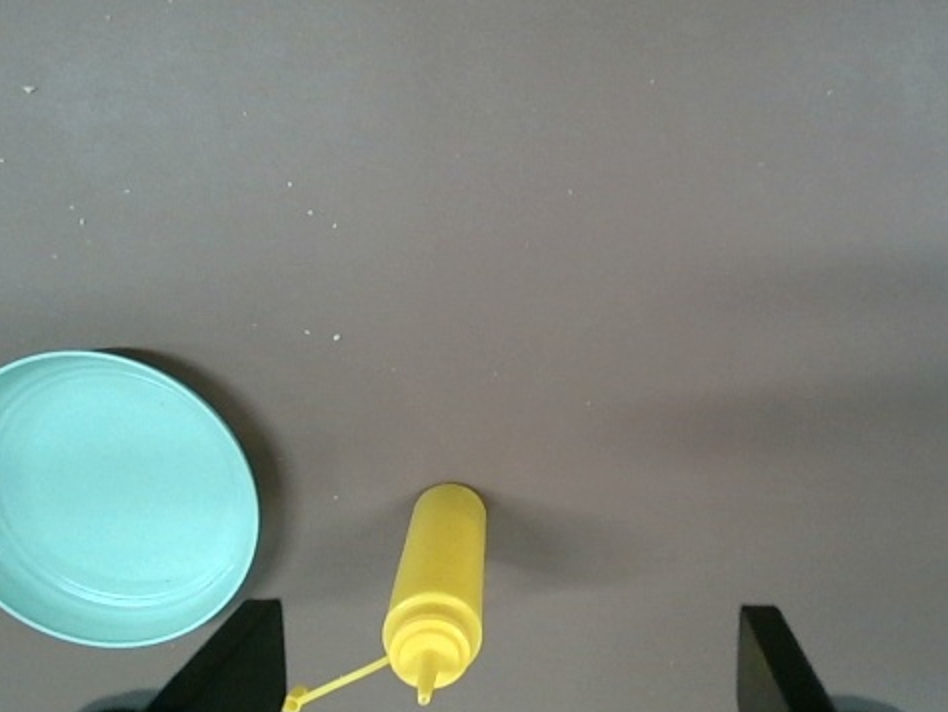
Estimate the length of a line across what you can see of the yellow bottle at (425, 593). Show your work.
True size ≈ 4.3 cm
Edge pixels: (392, 592), (480, 596)
Apparent size = √((480 − 392)² + (596 − 592)²) = 88 px
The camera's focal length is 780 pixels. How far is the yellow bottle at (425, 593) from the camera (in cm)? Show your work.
Depth = focal length × true size ÷ apparent size = 780 × 4.3 ÷ 88 = 38.1 cm
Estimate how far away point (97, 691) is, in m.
0.54
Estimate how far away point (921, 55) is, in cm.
44.0
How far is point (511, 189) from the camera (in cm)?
45.6
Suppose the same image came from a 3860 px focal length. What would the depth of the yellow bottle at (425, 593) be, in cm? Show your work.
Depth = focal length × true size ÷ apparent size = 3860 × 4.3 ÷ 88 = 188.6 cm
